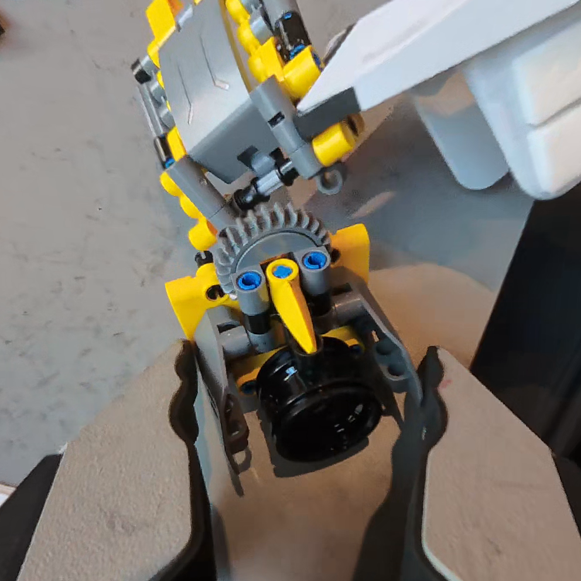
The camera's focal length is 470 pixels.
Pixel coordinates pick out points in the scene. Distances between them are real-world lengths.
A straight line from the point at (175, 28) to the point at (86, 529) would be 124 mm long.
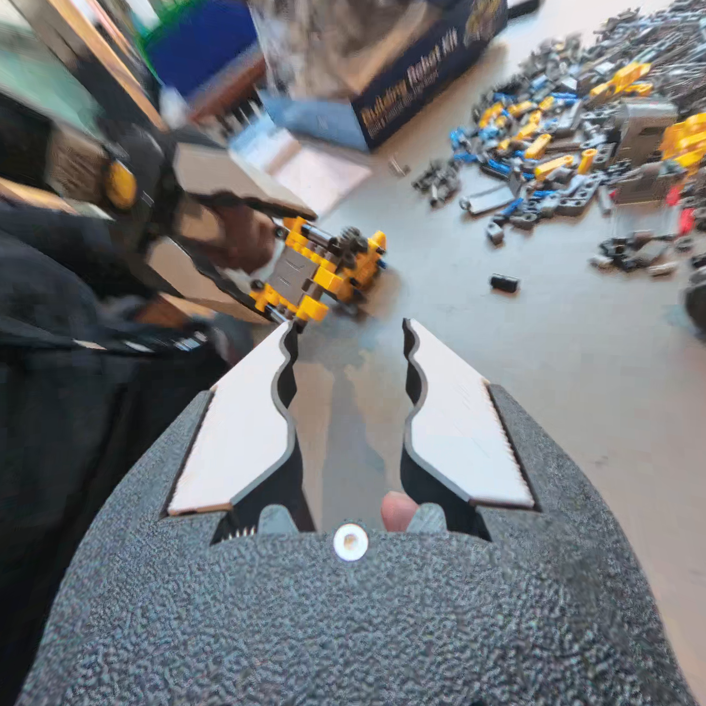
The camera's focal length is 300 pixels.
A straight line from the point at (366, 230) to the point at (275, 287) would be 163 mm long.
